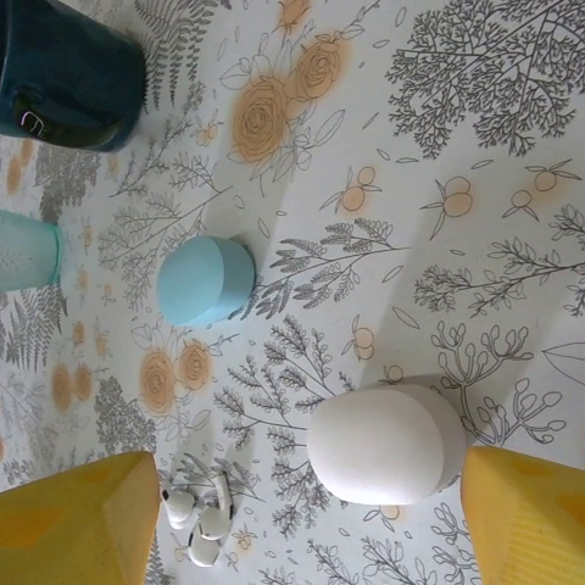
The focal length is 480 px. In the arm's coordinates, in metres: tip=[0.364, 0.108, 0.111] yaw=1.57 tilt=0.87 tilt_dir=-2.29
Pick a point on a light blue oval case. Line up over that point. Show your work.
Light blue oval case: pixel (207, 274)
Where the gripper would land: (494, 410)
Error right in the picture: about -0.124 m
Error up in the picture: about 0.058 m
Picture right, in the arm's axes = (cos(yaw), sin(yaw)) = (cos(1.57), sin(1.57)) = (0.001, 1.000)
Picture up, in the arm's axes = (-sin(yaw), cos(yaw)) = (-1.000, 0.001)
Move = error right * picture right + error up * picture up = -0.124 * (0.001, 1.000) + 0.058 * (-1.000, 0.001) = (-0.058, -0.124) m
Goal = tip + move = (0.364, 0.108) + (-0.058, -0.124) = (0.306, -0.016) m
Distance to move = sqrt((-0.058)^2 + (-0.124)^2) = 0.137 m
Already lined up (within 0.02 m)? 0.137 >= 0.02, so no
